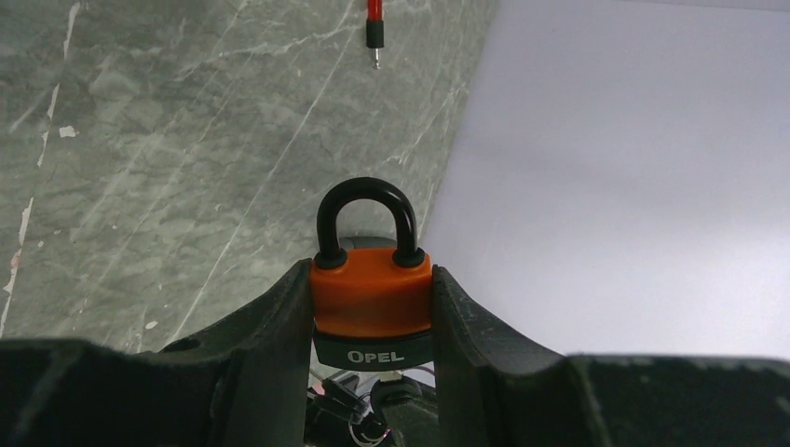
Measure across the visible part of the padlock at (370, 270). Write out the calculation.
Actual size ≈ 6.7 cm
Opposite edges: (370, 178), (370, 371)
Size in pixels = 371 - 178 = 193 px
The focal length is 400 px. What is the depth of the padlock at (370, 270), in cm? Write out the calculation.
Depth = focal length × actual size / size in pixels = 400 × 6.7 / 193 = 13.9 cm
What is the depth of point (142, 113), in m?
0.234
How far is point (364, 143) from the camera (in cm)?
46.2
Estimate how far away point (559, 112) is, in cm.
71.8
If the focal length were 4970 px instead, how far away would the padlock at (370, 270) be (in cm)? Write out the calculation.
Depth = focal length × actual size / size in pixels = 4970 × 6.7 / 193 = 172.5 cm
